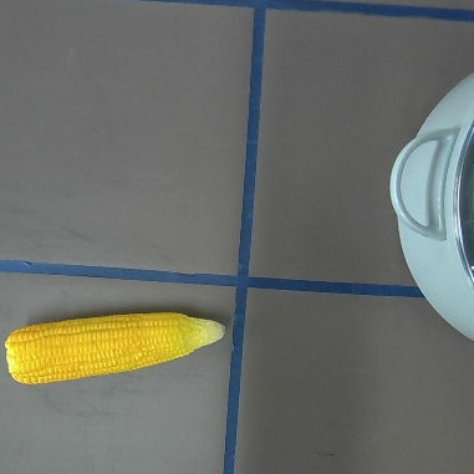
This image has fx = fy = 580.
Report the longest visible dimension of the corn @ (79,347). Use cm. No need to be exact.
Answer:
18 cm
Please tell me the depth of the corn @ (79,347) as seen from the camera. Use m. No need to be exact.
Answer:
0.47 m
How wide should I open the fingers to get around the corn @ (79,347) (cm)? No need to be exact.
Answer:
5 cm
